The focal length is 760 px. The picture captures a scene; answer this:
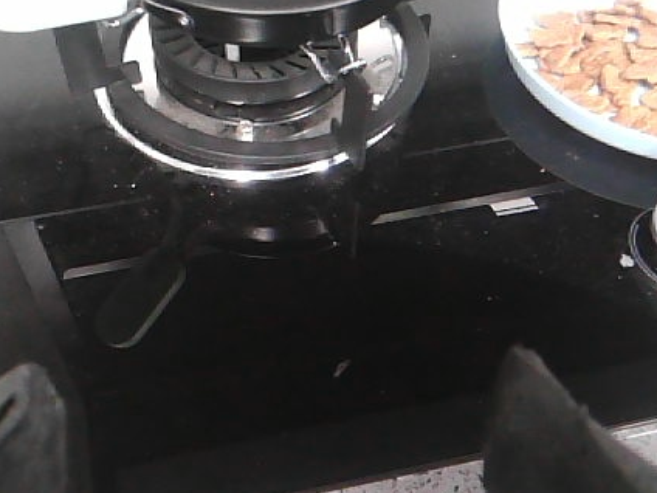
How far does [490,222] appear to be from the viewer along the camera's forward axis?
361 millimetres

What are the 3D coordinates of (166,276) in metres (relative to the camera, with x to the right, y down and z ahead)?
(-0.072, 0.013, 0.335)

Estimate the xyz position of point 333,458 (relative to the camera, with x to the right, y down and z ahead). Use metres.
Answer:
(0.002, 0.080, 0.288)

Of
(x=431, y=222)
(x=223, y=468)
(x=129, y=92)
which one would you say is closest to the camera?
(x=223, y=468)

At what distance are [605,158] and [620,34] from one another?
0.293 feet

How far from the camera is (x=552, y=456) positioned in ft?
0.311

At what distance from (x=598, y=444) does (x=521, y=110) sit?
0.343 metres

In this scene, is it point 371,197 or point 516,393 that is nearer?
point 516,393

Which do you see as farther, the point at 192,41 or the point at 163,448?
the point at 192,41

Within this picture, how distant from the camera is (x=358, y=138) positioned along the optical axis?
1.199 feet

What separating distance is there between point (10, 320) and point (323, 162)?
0.526 feet

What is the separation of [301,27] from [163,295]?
5.05 inches

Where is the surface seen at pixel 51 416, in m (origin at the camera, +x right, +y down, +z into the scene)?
(-0.037, 0.023, 0.101)

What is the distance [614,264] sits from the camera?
1.142 ft

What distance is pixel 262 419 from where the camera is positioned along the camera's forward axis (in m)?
0.296

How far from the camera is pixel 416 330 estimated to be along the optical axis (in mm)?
323

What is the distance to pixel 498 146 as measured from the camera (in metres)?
0.392

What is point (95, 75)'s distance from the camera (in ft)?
1.238

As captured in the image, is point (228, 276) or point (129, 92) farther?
point (129, 92)

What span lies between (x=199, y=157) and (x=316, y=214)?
0.214ft

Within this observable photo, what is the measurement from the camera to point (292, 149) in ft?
1.205

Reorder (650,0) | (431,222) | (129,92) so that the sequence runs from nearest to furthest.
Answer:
(431,222), (129,92), (650,0)

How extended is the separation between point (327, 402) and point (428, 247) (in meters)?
0.091
